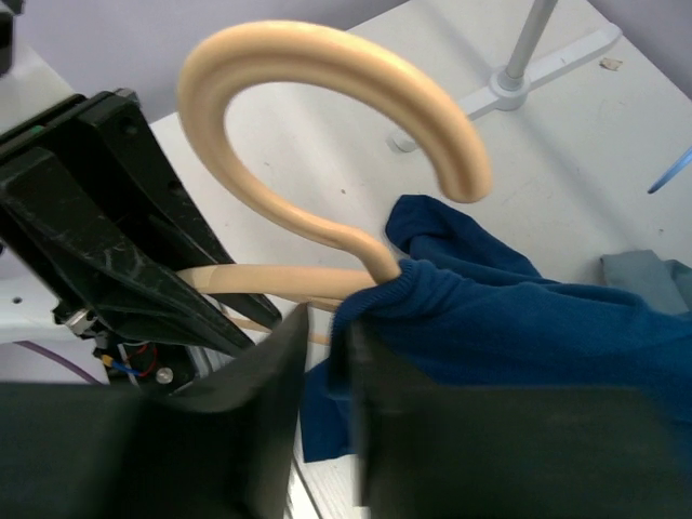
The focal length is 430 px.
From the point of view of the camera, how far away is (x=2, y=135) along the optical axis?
15.6 centimetres

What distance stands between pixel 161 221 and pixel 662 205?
606 millimetres

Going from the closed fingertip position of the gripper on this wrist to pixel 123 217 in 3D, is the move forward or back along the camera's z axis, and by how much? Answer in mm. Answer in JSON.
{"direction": "forward", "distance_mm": 36}

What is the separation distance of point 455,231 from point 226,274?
38.5cm

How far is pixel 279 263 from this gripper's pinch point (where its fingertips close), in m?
0.41

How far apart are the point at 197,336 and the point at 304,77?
0.16 m

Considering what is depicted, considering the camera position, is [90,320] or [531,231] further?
[531,231]

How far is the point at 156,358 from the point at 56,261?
372 millimetres

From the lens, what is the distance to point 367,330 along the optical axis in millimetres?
116

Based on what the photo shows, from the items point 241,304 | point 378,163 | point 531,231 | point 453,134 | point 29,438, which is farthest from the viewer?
point 378,163

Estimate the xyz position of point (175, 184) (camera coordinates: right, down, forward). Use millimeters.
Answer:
(-77, -37, 191)

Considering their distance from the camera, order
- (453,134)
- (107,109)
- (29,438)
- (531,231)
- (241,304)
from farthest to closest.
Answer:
(531,231) > (241,304) > (107,109) > (453,134) > (29,438)

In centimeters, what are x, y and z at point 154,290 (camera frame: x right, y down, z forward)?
(-8.1, 1.0, 17.8)

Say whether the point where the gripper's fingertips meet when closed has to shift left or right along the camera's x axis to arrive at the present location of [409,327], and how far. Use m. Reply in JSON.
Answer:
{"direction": "right", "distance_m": 0.026}

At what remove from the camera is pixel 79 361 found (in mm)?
529

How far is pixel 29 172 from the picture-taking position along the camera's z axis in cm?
14.7

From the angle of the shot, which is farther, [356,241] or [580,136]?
[580,136]

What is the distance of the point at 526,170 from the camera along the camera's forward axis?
1.869 feet

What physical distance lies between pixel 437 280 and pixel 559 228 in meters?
0.48

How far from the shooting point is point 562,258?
0.53 meters

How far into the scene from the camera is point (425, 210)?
1.761 ft

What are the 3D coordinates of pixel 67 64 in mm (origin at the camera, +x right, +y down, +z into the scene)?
(-358, -259, 537)

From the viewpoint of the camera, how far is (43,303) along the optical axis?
1.273ft

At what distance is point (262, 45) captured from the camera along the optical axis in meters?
0.07

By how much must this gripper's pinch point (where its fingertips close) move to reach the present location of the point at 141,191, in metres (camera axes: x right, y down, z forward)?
(-0.081, -0.048, 0.030)

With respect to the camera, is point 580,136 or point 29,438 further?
point 580,136
